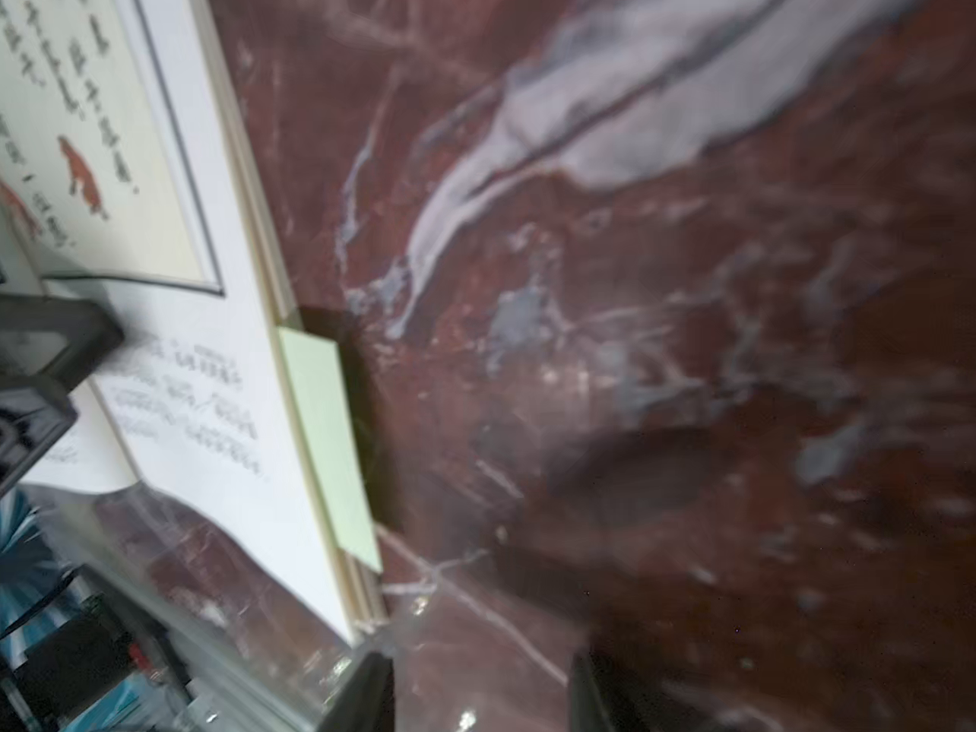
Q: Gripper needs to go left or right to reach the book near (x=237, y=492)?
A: left
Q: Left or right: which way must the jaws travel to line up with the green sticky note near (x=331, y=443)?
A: left
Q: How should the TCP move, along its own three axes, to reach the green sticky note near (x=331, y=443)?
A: left 1.4 inches, up 1.0 inches, forward 1.4 inches
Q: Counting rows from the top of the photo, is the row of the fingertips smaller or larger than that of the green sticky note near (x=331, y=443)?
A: larger
